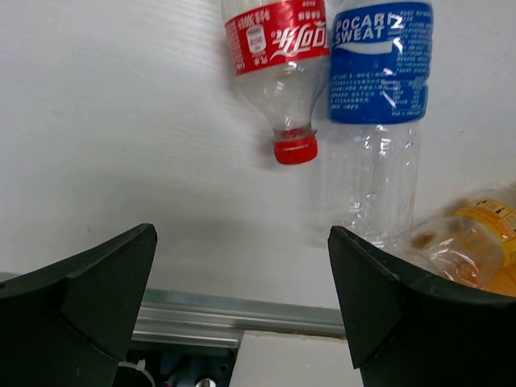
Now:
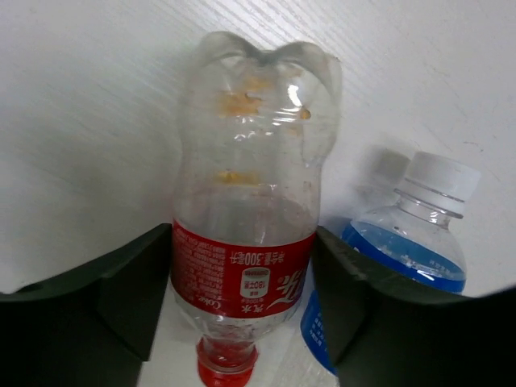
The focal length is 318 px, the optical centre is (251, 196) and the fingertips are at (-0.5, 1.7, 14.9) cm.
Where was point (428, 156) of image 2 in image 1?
out of view
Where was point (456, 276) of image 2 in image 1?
[427, 13]
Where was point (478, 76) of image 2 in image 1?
out of view
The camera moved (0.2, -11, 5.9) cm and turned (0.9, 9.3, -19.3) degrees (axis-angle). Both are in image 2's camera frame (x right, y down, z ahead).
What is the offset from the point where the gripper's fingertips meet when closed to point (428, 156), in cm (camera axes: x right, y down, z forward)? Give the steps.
Same point in image 1: out of view, so can't triangulate
Depth ≈ 14.3 cm
Right of the camera = (x − centre x) × depth ÷ focal length = (428 − 251) × 14.3 ÷ 318 = 8.0 cm
Down from the camera = (y − centre y) × depth ÷ focal length = (156 − 196) × 14.3 ÷ 318 = -1.8 cm
Offset = (right, down, depth) − fingertips = (8.0, -1.8, 14.3) − (-0.5, 1.7, 14.9) = (8.5, -3.5, -0.6) cm
Would closing now pinch that exact spot? no
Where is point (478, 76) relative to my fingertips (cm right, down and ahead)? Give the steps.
Same point in image 1: out of view, so can't triangulate
Depth ≈ 16.8 cm
Right of the camera ≈ 12.2 cm
Down from the camera ≈ -6.5 cm
Offset = (right, down, depth) − fingertips = (12.2, -6.5, 16.8) − (-0.5, 1.7, 14.9) = (12.7, -8.2, 1.9) cm
Would closing now pinch that exact spot? no
